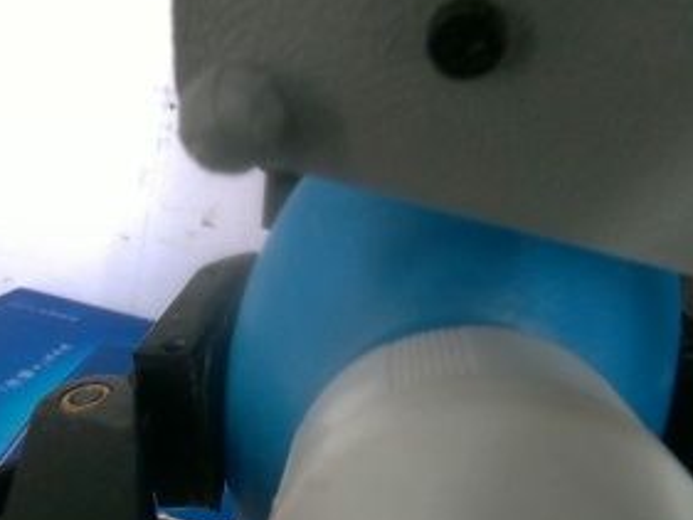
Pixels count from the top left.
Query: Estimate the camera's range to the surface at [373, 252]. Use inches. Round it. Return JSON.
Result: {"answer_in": 3}
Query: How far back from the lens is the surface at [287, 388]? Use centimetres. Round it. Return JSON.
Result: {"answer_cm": 8}
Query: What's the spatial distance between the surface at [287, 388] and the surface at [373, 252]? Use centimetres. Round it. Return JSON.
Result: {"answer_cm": 2}
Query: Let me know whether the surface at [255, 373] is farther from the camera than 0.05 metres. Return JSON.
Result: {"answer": true}
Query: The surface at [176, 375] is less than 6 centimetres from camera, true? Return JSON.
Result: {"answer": false}
